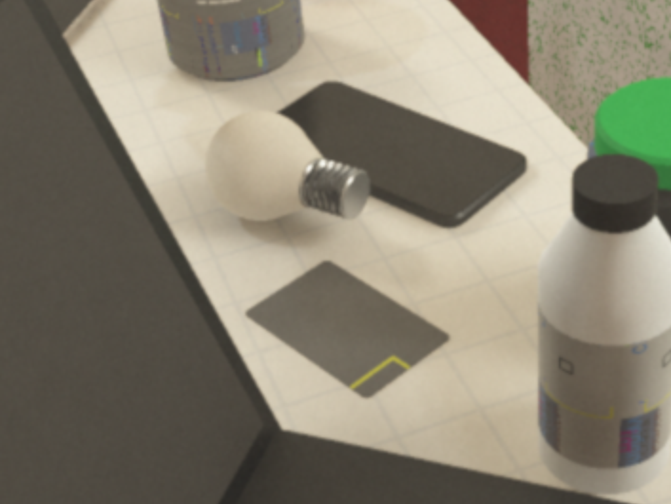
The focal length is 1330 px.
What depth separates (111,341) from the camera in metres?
0.472

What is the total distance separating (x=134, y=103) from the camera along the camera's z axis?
79.2 centimetres

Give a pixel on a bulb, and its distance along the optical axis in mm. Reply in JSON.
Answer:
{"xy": [278, 172], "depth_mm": 652}

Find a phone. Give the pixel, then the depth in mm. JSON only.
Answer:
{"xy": [407, 153], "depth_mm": 711}

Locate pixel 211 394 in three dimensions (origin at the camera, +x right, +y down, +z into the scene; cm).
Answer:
(-4.8, 5.5, 51.8)

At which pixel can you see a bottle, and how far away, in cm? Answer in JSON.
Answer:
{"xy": [609, 331], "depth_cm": 47.2}

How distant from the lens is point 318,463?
21.18 inches

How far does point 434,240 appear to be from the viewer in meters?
0.663

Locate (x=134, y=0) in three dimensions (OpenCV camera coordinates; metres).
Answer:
(-0.134, -0.167, 0.895)

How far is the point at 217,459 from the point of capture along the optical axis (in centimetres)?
51.7

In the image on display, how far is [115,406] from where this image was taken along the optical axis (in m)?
0.470

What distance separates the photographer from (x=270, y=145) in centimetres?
65.4

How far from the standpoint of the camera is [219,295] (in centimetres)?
64.6
